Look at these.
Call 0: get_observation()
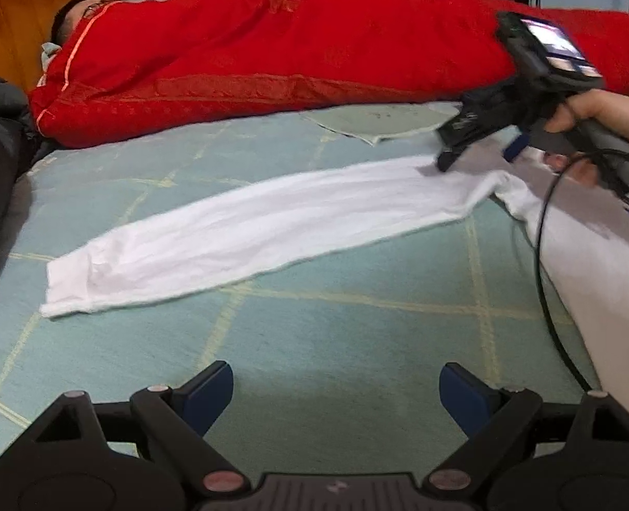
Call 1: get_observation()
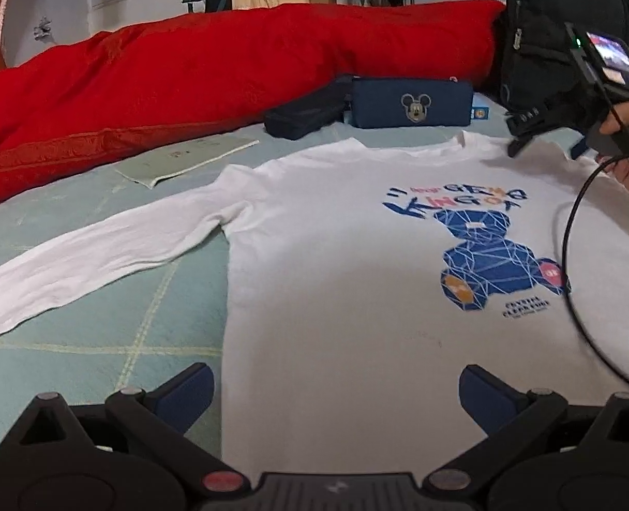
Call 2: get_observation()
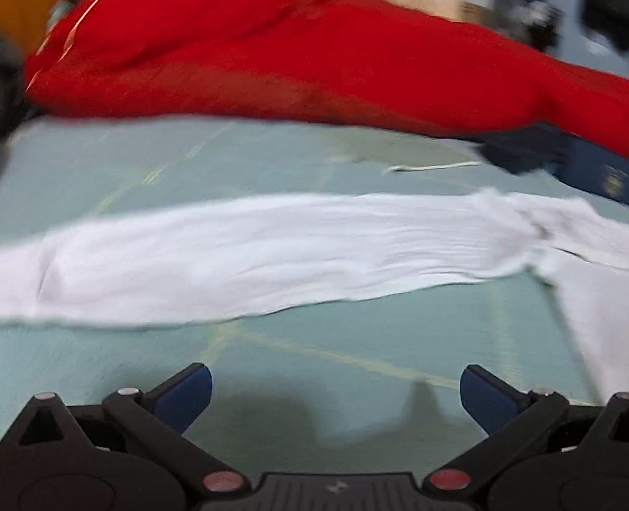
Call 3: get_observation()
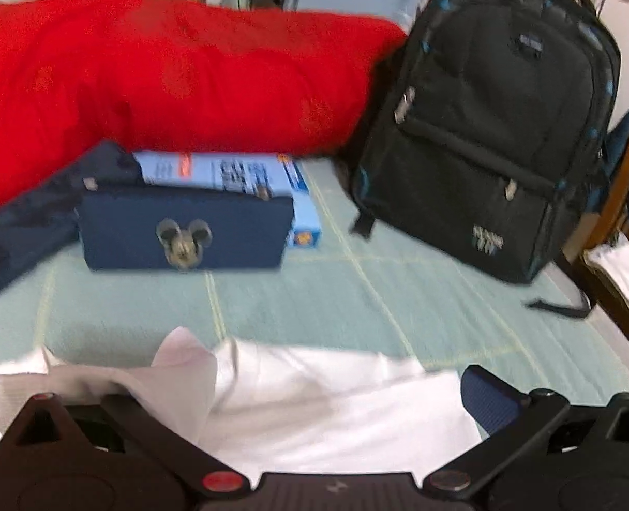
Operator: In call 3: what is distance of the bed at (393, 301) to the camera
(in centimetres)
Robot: The depth is 38.5 cm.
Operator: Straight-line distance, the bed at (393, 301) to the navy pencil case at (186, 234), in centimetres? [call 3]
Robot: ~21.2 cm
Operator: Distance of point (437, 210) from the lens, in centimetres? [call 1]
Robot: Roughly 33.0 cm.
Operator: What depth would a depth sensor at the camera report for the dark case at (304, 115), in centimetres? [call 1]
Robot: Estimated at 56.8 cm.
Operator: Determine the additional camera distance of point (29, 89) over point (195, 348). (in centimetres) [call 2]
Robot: Depth difference is 29.8 cm.
